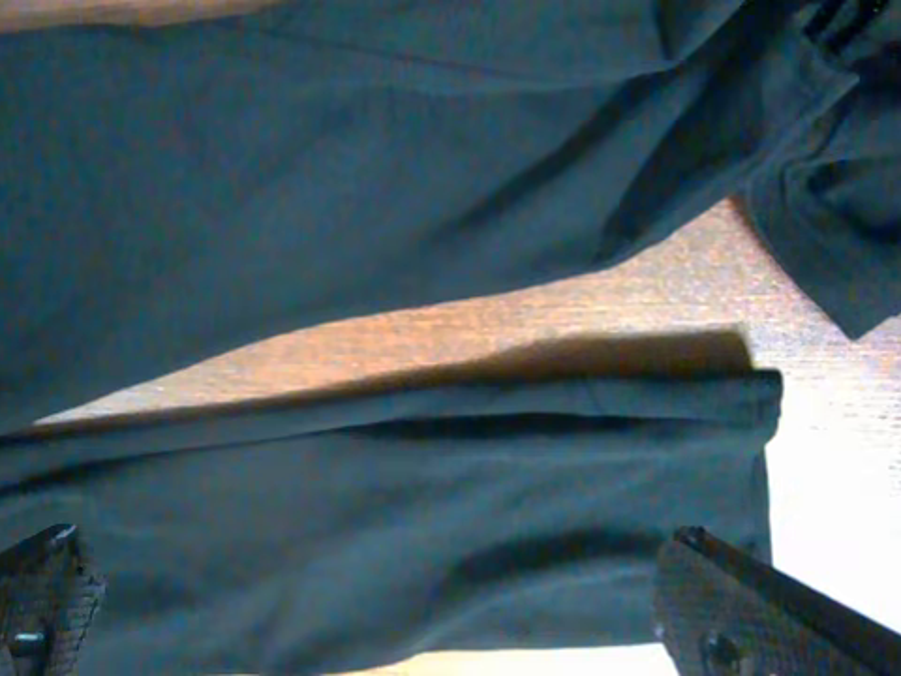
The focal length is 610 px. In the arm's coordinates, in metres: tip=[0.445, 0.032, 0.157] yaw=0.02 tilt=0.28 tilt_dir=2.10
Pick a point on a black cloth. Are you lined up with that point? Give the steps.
Black cloth: at (89, 203)
Where the gripper would land: (430, 348)
Offset right in the image ≈ -0.146 m
Offset up in the image ≈ 0.059 m
Image right, in the arm's axes = (cos(yaw), sin(yaw)) = (cos(0.02), sin(0.02)) = (1.000, 0.020)
Image up, in the arm's axes = (-sin(yaw), cos(yaw)) = (-0.020, 1.000)
Move = offset right × image right + offset up × image up = -0.146 × (1.000, 0.020) + 0.059 × (-0.020, 1.000) = (-0.147, 0.056) m
New position = tip + move = (0.445, 0.032) + (-0.147, 0.056) = (0.298, 0.088) m
Length of the move = √((-0.147)² + 0.056²) = 0.157 m
Lined up (within 0.02 m)? 0.157 ≥ 0.02, so no
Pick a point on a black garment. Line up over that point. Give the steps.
Black garment: at (338, 534)
Where the gripper would land: (430, 348)
Offset right in the image ≈ -0.039 m
Offset up in the image ≈ -0.085 m
Image right, in the arm's axes = (cos(yaw), sin(yaw)) = (cos(0.02), sin(0.02)) = (1.000, 0.020)
Image up, in the arm's axes = (-sin(yaw), cos(yaw)) = (-0.020, 1.000)
Move = offset right × image right + offset up × image up = -0.039 × (1.000, 0.020) + (-0.085) × (-0.020, 1.000) = (-0.037, -0.086) m
New position = tip + move = (0.445, 0.032) + (-0.037, -0.086) = (0.408, -0.054) m
Length of the move = √((-0.037)² + (-0.086)²) = 0.094 m
Already lined up (within 0.02 m)? 0.094 ≥ 0.02, so no
